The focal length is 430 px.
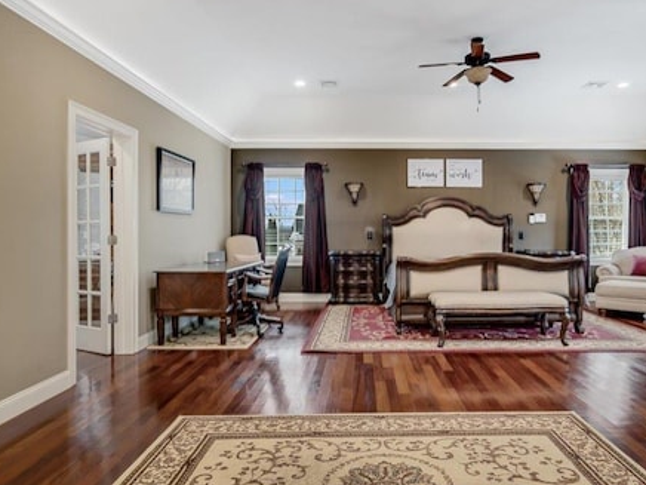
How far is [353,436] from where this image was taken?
2301mm

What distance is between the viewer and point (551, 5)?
3.40m

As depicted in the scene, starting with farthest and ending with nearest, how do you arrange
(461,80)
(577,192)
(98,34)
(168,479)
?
(577,192), (461,80), (98,34), (168,479)

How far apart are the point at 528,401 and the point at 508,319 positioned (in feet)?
5.15

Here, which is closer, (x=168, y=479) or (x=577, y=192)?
(x=168, y=479)

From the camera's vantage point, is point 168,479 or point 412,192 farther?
point 412,192

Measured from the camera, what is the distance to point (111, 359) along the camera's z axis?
4012 mm

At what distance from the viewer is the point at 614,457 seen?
6.43 ft

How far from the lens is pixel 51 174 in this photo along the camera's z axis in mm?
3153

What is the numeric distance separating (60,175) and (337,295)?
408cm

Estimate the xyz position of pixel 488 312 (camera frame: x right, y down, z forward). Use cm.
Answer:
(161, 67, 404)

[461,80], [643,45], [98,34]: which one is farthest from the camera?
[461,80]

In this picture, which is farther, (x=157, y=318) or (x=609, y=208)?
(x=609, y=208)

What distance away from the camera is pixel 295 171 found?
6961 mm

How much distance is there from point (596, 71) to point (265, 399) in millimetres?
5155

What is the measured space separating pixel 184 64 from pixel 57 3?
4.77 ft

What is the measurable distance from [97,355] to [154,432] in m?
1.95

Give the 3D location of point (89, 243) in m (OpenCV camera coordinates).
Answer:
(-2.09, 0.01, 4.22)

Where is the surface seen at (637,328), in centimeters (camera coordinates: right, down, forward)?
(352, 96, 448)

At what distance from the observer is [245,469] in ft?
6.74

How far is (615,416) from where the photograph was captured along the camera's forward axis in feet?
7.93

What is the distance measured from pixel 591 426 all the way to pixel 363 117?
5.09m

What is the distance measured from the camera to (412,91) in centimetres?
577
